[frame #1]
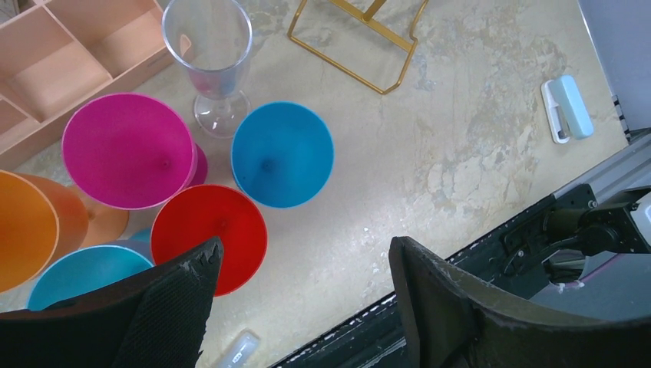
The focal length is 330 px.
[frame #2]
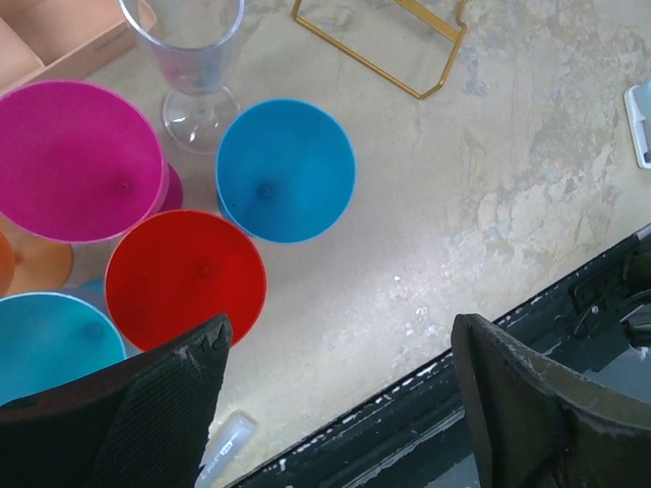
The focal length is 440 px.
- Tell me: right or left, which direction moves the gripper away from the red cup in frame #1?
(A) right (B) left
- (A) right
